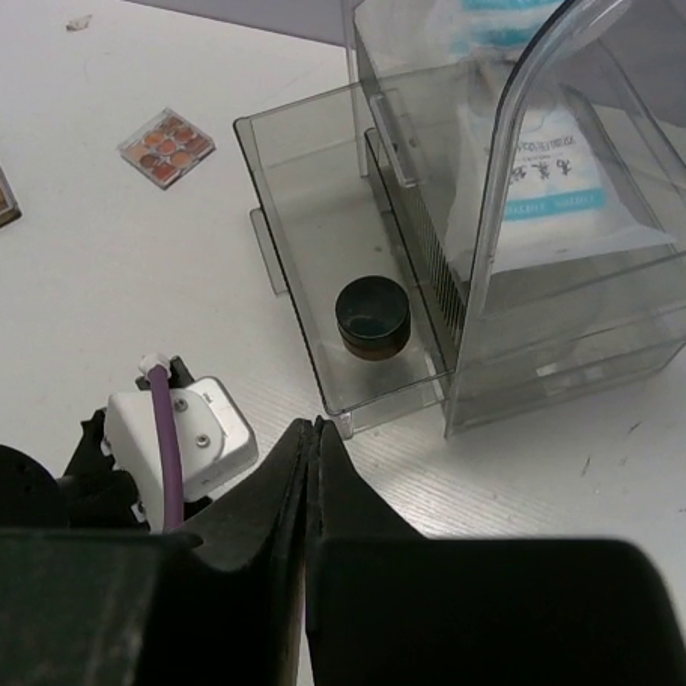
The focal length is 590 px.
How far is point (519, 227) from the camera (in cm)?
30.6
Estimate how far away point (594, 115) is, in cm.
31.8
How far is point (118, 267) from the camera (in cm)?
51.1
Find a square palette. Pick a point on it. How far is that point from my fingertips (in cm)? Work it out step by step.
Where the fingertips would meet: pixel (313, 434), depth ~ 14.9 cm
Square palette: pixel (169, 145), depth ~ 56.1 cm
Ahead = object depth - fingertip depth = 56.1 - 14.9 = 41.2 cm
Right of the fingertips ~ -15.6 cm
Down from the fingertips ~ -23.0 cm
Total distance = sqrt(ahead**2 + right**2 + down**2) = sqrt(41.2**2 + (-15.6)**2 + (-23.0)**2) = 49.7 cm
